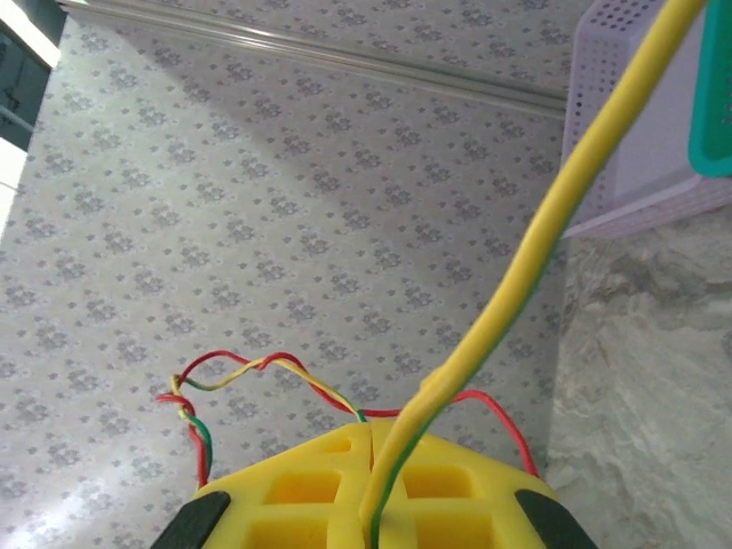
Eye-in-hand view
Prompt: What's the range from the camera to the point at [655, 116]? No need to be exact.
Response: 57 centimetres.

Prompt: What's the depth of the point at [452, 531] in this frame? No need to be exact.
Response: 6 centimetres.

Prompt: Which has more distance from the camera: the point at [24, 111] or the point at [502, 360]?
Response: The point at [24, 111].

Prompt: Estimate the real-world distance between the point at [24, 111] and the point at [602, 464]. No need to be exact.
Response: 362 centimetres.

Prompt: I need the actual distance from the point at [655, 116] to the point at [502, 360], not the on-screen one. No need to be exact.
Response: 43 centimetres.

